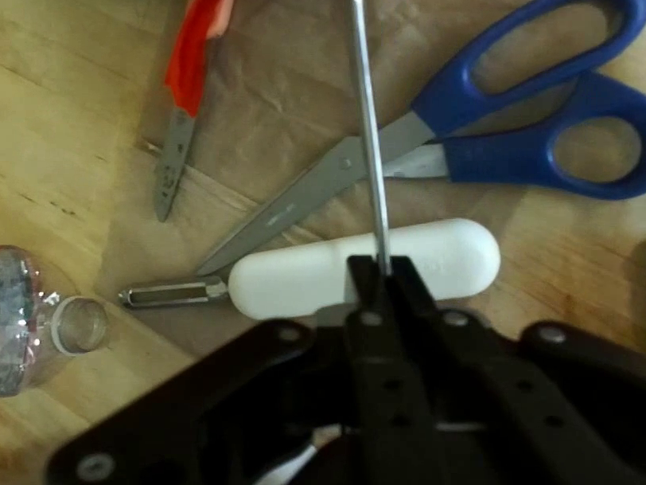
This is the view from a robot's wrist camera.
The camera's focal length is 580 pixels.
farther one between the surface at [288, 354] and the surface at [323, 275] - The surface at [323, 275].
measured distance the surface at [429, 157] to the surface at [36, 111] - 8.0 inches.
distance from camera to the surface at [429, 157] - 9.0 inches.
